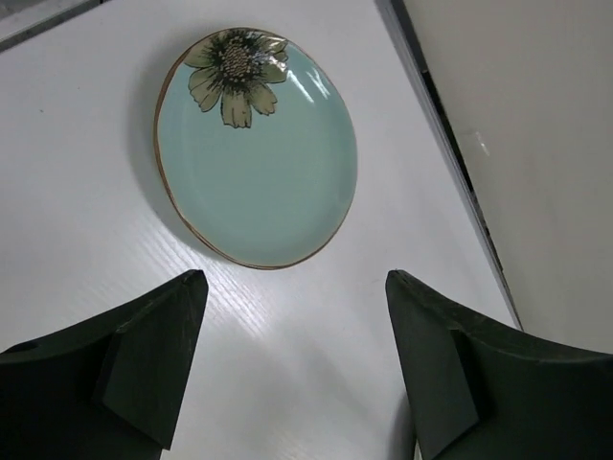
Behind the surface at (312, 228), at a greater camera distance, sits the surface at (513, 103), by 11.0cm.
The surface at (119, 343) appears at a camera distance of 8.2cm.
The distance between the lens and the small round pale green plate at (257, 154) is 31.6cm.
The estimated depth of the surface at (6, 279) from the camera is 21.5cm.
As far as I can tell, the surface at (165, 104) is 25.3cm from the camera.
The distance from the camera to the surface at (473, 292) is 58.0cm.
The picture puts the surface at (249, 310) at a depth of 32.0cm.
